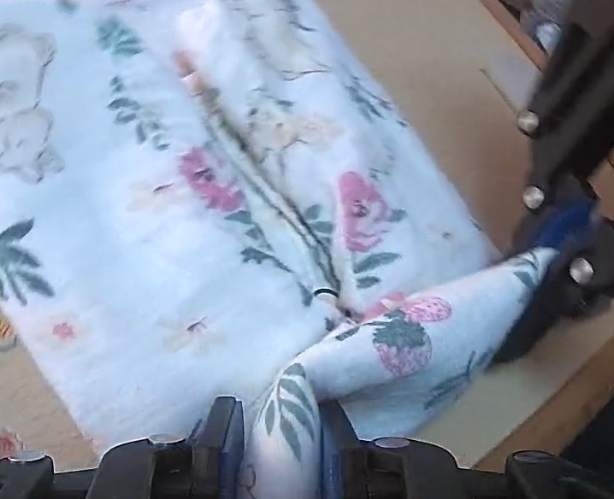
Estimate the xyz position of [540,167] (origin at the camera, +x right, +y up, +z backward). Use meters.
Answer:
(0.082, 0.029, -0.212)

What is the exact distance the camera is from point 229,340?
0.573 feet

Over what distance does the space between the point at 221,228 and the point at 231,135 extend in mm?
42

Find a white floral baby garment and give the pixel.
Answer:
(151, 184)

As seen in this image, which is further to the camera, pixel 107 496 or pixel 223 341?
pixel 223 341

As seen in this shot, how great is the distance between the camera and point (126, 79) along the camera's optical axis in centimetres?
20.0

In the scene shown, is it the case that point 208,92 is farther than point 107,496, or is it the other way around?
point 208,92

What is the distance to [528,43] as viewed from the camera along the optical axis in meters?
0.397

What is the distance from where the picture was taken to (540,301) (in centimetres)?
20.4

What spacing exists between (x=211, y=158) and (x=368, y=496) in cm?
12.9

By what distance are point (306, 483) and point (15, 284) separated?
3.71 inches

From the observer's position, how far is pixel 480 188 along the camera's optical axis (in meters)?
0.292

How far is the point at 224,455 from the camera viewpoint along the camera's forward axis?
11.0 cm

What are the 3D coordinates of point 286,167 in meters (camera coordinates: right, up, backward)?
(-0.007, 0.027, -0.211)

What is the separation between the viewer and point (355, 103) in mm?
228

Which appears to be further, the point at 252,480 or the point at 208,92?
the point at 208,92

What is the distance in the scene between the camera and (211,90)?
22.0 centimetres

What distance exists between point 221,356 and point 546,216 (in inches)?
4.62
